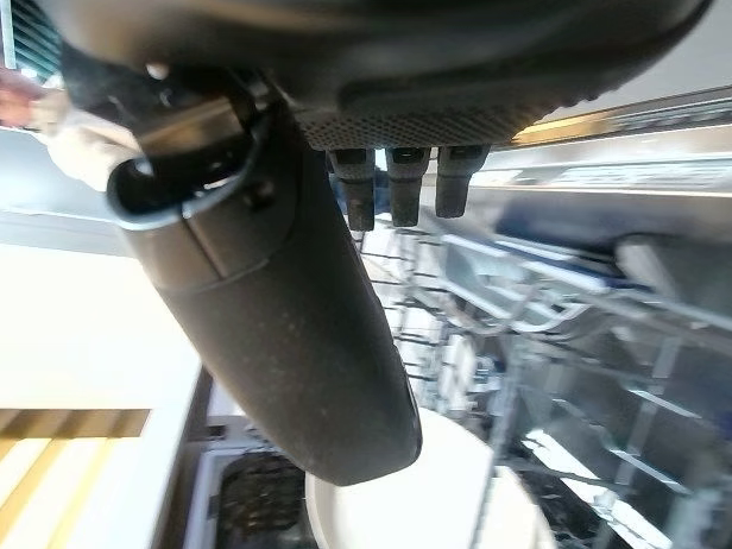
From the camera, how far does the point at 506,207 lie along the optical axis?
0.303 metres

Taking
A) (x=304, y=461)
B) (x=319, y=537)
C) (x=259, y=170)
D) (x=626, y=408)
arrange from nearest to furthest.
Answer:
(x=259, y=170)
(x=304, y=461)
(x=626, y=408)
(x=319, y=537)

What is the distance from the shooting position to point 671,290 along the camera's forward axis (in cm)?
18.5

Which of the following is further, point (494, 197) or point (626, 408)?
point (494, 197)

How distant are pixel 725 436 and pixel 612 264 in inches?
3.97

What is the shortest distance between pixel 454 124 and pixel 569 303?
0.195 metres

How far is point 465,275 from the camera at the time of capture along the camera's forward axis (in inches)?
12.89

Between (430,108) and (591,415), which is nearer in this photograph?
(430,108)

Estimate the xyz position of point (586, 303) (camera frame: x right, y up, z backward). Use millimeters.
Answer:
(135, -18, -219)

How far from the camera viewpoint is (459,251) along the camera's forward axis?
343 millimetres

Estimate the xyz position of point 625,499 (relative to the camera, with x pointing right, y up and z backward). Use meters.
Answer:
(0.162, -0.141, -0.218)

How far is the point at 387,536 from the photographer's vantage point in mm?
304

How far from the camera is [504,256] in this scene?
276 mm

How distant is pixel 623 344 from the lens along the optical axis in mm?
211

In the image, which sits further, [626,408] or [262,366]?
[626,408]

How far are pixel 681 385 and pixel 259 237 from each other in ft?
0.770

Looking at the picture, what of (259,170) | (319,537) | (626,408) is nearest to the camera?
(259,170)

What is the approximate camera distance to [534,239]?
10.76 inches

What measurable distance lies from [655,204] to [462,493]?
0.756ft

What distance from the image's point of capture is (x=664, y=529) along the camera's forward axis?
0.198 m

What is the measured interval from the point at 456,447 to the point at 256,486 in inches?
13.09

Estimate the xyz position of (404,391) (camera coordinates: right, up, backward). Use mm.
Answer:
(9, -29, -87)

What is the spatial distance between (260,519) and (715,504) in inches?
17.43
